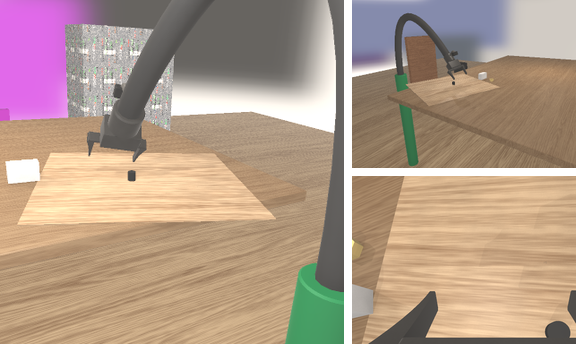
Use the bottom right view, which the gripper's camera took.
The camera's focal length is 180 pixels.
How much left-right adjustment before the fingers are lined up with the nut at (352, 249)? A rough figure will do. 18 cm left
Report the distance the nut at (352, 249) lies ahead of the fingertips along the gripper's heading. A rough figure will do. 10 cm
